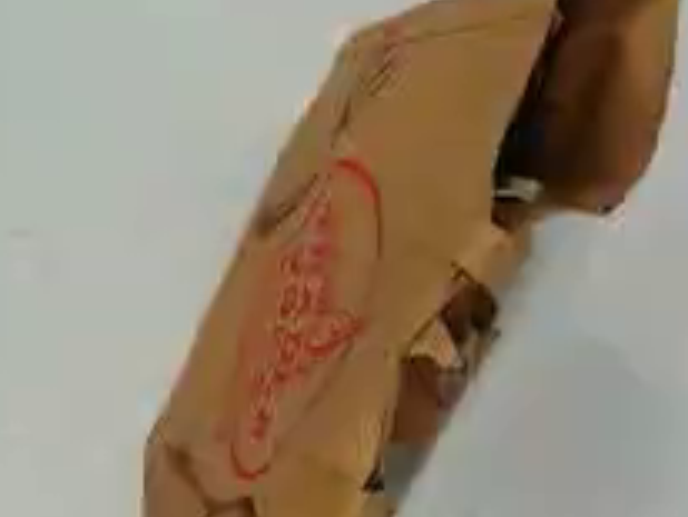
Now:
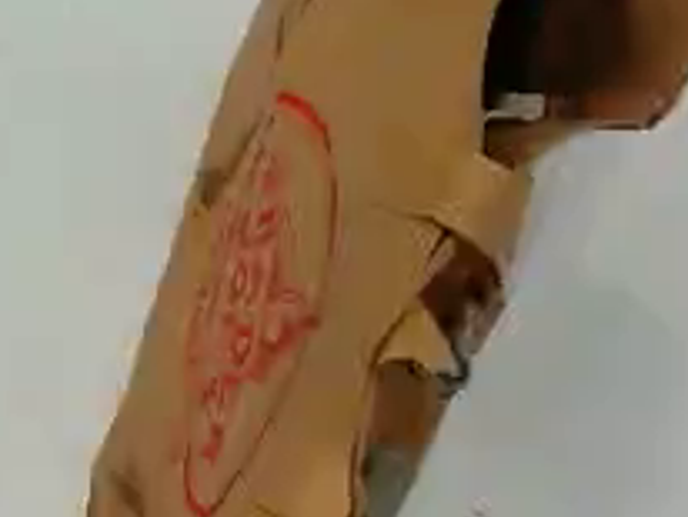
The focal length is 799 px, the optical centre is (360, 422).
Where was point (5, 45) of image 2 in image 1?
[109, 93]
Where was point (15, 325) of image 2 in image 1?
[89, 324]
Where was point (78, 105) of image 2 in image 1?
[164, 147]
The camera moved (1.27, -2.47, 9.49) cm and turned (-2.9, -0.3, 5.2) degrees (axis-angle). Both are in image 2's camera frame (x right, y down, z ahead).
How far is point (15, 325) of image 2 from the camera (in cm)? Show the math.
Match in image 1: (89, 324)
Lens distortion: small
With the camera's turn undone = (89, 324) rotated by (2.9, 0.3, -5.2) degrees = (82, 308)
Disparity in x = 82 - 15 = 67 px
Pixels from centre = 82 - 360 = -278 px
Depth = (focal length * move right - pixels from centre * move ahead) / disparity = (799 * 1.27 - (-278) * 9.49) / 67 = (1014.73 - (-2638.22)) / 67 = 3652.95 / 67 = 54.5 cm
